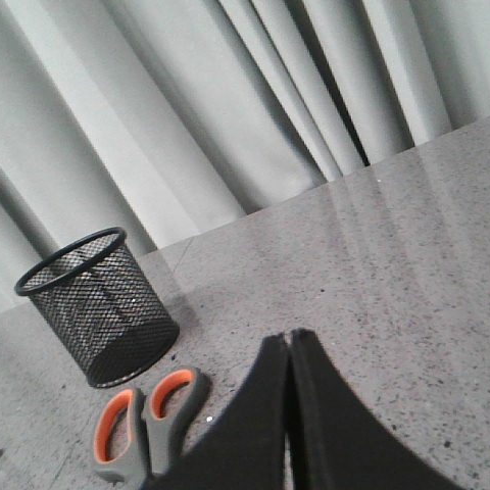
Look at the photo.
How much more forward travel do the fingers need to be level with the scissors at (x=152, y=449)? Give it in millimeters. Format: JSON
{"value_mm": 124}
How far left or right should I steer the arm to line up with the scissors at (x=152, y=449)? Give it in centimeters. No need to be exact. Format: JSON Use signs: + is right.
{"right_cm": -8}
